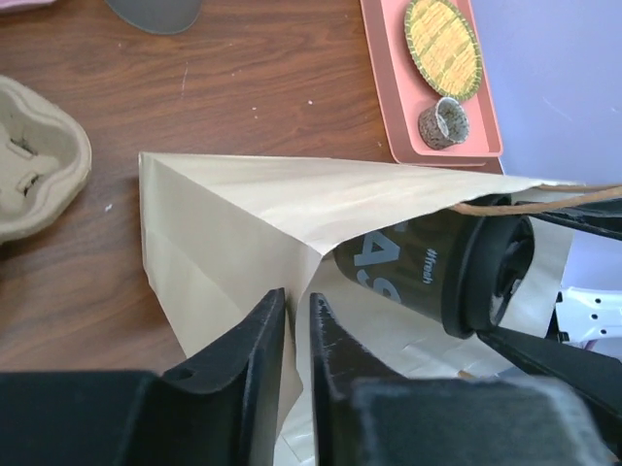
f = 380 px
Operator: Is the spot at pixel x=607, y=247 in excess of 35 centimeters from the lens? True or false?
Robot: True
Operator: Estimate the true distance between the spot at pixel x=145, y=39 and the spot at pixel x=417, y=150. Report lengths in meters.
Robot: My estimate is 0.362 meters.
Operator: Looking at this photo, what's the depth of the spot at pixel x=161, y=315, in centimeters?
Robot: Somewhere near 36.5 centimeters.
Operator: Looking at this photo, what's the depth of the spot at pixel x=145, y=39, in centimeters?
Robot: Somewhere near 39.2 centimeters.
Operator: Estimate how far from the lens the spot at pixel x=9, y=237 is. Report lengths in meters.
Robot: It's 0.266 meters away.
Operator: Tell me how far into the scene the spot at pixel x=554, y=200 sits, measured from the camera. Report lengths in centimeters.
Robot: The camera is 17.6 centimeters from the spot at pixel x=554, y=200.
